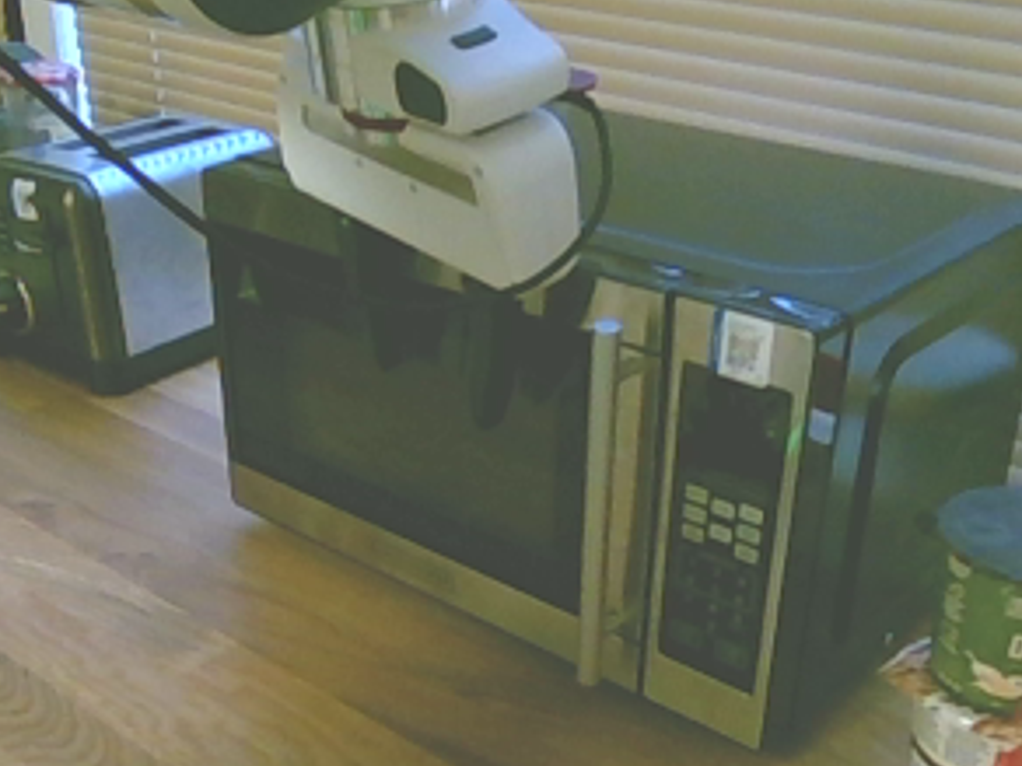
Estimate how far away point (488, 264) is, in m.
0.63
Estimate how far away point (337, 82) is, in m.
0.61
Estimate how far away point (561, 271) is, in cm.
62.3
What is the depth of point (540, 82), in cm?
58.5
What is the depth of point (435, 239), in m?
0.66
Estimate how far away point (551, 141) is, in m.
0.60
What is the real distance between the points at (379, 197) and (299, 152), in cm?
7.2
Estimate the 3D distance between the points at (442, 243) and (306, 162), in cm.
11.6
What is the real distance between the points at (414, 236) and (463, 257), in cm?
3.9
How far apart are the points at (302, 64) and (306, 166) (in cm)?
5.7
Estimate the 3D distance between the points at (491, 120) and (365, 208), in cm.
13.3
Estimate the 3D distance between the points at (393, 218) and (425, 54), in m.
0.11
